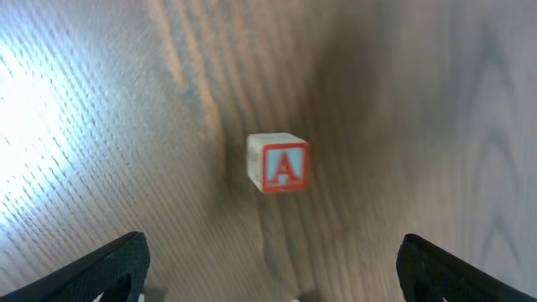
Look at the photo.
**lateral/vertical alignment correction for the cube
No need to be exact. Reply in plain English.**
Centering the claw on the cube means moving it 5 millimetres to the right and 3 millimetres up.

**What is the forward (approach-axis) distance from the jaw tips to the cube? No need to be exact. Reply in plain English.**
The approach depth from the fingertips to the cube is about 71 millimetres.

